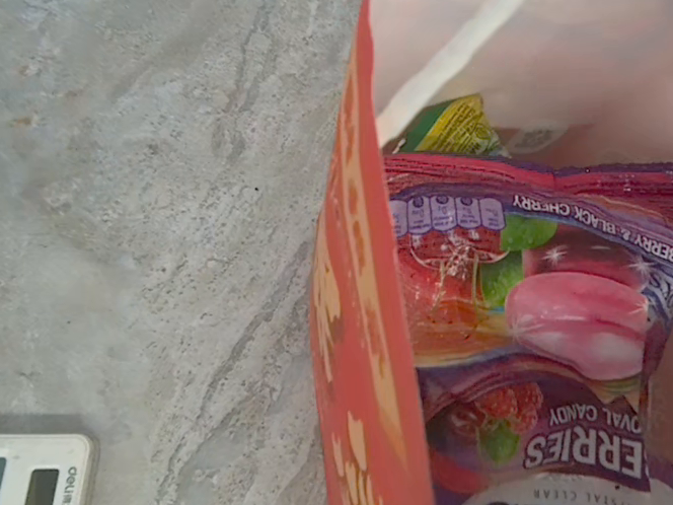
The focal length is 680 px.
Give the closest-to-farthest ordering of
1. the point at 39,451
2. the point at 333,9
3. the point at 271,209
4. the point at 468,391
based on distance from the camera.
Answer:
1. the point at 468,391
2. the point at 39,451
3. the point at 271,209
4. the point at 333,9

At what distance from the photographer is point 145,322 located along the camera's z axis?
369 millimetres

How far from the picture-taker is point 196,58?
40.9cm

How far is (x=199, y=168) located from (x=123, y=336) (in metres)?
0.087

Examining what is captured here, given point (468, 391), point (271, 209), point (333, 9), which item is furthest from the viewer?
point (333, 9)

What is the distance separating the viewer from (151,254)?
0.378 meters

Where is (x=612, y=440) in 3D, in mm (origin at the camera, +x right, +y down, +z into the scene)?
(89, 56, 213)

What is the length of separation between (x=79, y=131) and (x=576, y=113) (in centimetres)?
26.2

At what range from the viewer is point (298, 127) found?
40.2 centimetres

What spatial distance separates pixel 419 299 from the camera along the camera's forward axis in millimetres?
224

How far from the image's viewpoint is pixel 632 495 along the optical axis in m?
0.212

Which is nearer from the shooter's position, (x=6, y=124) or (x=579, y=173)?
(x=579, y=173)

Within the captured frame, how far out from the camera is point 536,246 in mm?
218

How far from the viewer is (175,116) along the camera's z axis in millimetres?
399

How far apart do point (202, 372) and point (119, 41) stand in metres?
0.181

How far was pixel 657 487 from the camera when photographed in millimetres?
215

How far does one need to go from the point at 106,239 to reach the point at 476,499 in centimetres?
23.7

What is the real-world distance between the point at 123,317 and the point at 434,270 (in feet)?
0.647

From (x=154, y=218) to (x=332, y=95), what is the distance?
115 millimetres

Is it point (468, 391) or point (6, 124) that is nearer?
point (468, 391)

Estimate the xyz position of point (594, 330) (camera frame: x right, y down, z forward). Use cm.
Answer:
(8.3, 2.4, 21.2)

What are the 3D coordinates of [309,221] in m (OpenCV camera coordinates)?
(-0.012, -0.017, 0.387)
